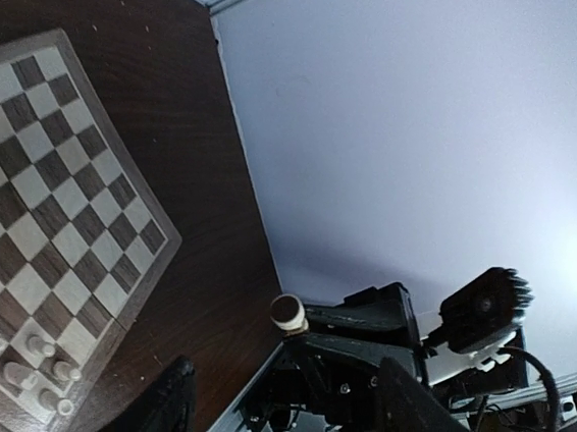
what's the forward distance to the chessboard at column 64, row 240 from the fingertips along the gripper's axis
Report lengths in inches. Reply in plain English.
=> Around 6.0 inches forward.
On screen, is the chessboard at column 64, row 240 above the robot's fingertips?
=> Yes.
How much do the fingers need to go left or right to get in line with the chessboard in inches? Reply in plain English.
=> About 7.6 inches left, I think.
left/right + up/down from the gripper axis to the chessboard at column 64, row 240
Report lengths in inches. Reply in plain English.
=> The gripper should go 7.6 inches left and 2.1 inches down.
